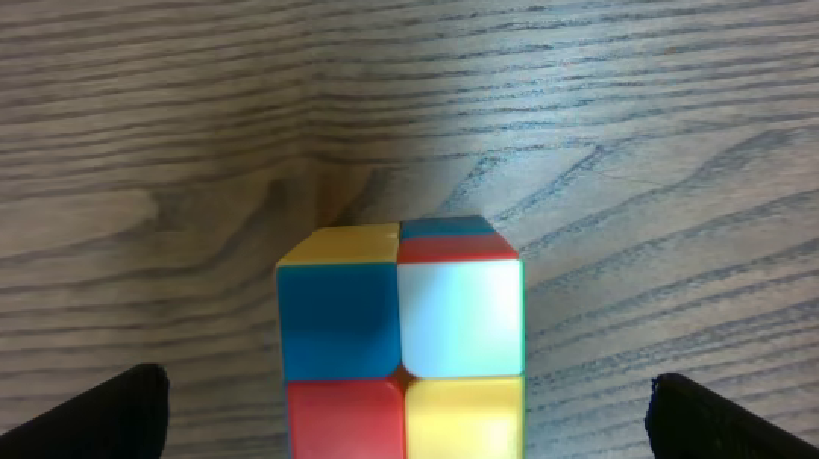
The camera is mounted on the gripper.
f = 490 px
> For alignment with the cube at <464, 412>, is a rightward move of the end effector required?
Yes.
